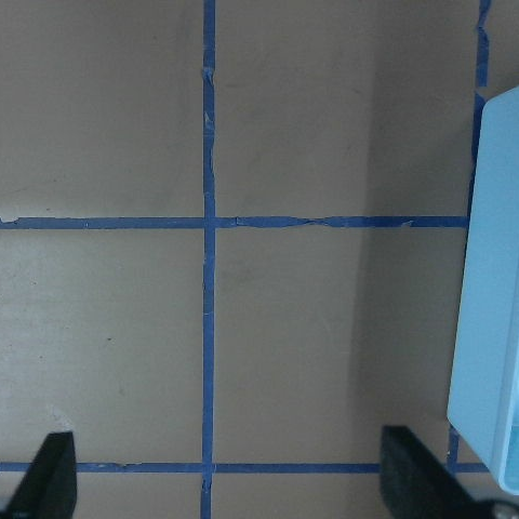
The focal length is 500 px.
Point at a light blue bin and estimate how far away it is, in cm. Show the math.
Pixel: (491, 373)
Edges: (489, 102), (489, 468)
Apparent size = 468 - 102 = 366 px
Physical size ~ 30.1 cm
Depth = focal length * physical size / apparent size = 500 * 30.1 / 366 = 41.1 cm
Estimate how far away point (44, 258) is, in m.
0.460
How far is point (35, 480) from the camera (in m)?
0.118
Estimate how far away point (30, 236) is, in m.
0.457
